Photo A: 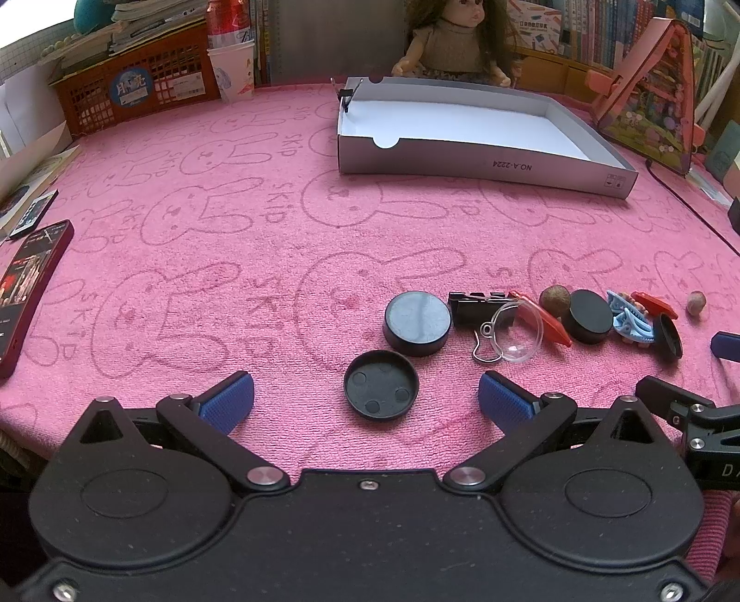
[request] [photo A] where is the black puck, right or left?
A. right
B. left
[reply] A.
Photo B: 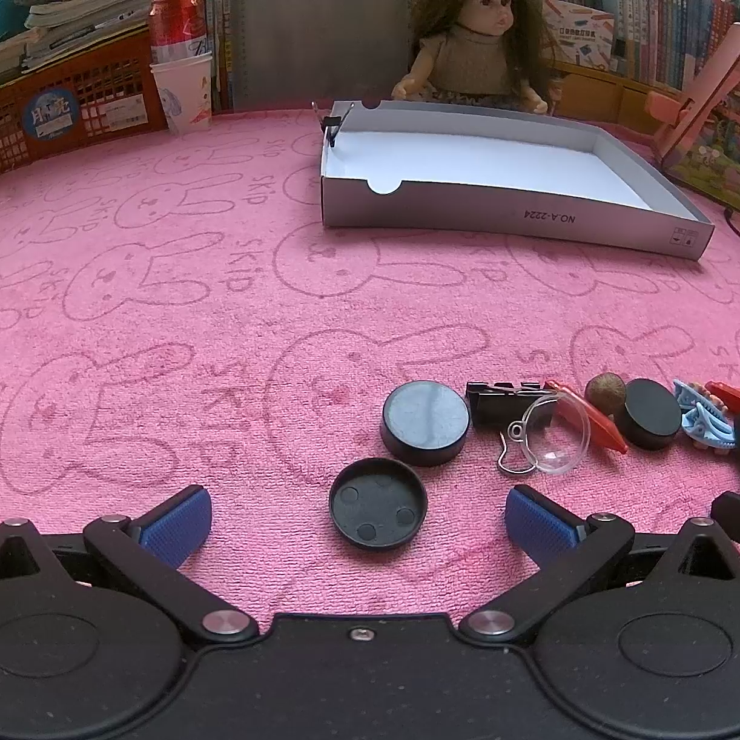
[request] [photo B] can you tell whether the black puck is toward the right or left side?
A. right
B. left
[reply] A.
